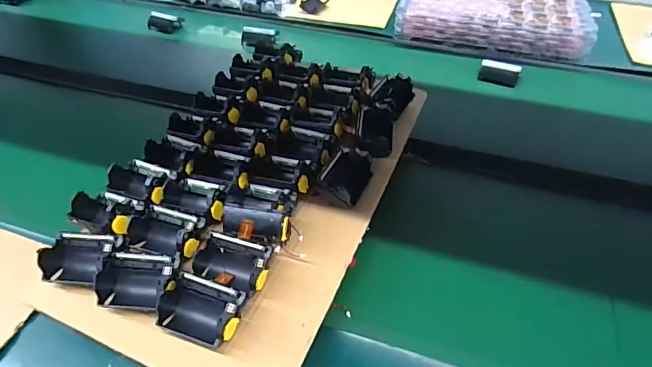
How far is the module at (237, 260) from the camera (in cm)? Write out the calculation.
Edges: (196, 253), (265, 282)
True size ≈ 7.6 cm
Size in pixels = √((265 − 196)² + (282 − 253)²) = 75 px
Focal length ≈ 430 px
Distance = focal length × true size / size in pixels = 430 × 7.6 / 75 = 43.6 cm
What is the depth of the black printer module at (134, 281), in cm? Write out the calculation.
Edges: (95, 281), (170, 281)
True size ≈ 7.4 cm
Size in pixels = 170 − 95 = 75 px
Distance = focal length × true size / size in pixels = 430 × 7.4 / 75 = 42.4 cm
